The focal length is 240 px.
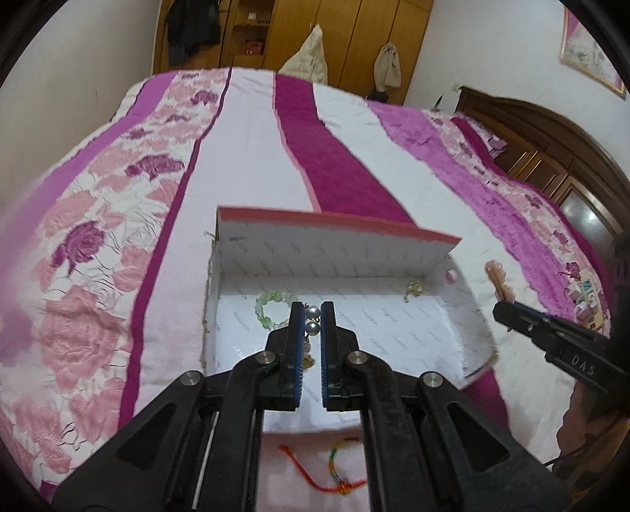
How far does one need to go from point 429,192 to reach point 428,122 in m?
0.851

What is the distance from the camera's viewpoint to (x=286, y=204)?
351 mm

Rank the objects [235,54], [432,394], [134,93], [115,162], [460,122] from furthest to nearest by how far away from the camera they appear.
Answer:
[235,54], [460,122], [134,93], [115,162], [432,394]

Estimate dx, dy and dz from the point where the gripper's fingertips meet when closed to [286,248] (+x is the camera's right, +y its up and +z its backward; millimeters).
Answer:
(-23, 37, -99)

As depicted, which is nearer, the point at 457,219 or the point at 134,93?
the point at 457,219

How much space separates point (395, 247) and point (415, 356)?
4.69 inches

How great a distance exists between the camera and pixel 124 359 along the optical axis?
14.8cm

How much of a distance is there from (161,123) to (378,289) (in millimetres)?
713

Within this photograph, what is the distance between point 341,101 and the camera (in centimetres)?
92.5

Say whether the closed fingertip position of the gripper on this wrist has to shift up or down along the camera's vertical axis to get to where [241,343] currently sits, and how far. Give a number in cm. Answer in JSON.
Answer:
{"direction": "down", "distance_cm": 4.4}

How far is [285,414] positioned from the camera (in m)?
0.156

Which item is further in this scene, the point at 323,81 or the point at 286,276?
the point at 323,81

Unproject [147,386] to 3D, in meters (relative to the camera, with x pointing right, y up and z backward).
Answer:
(-0.133, -0.110, -0.140)

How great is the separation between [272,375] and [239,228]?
5.76 inches

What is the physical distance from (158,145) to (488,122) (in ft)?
5.996

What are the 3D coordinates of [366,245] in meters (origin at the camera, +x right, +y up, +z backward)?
(0.057, 0.005, -0.243)

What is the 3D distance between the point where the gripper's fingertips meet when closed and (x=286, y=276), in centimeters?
13.0

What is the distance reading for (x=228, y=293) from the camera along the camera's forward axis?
0.224m

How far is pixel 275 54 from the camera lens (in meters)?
1.708

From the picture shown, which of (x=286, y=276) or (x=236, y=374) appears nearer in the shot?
(x=236, y=374)

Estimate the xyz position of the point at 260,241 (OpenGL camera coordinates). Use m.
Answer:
(-0.046, 0.009, -0.216)

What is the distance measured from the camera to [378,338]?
0.740 ft

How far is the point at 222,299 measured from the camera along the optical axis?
0.218m

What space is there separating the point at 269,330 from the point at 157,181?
292 mm

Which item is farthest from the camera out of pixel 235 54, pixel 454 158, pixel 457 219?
pixel 235 54

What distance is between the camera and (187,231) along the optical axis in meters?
0.263

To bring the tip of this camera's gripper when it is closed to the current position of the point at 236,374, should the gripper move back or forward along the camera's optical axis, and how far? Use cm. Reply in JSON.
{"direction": "back", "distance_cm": 6.0}
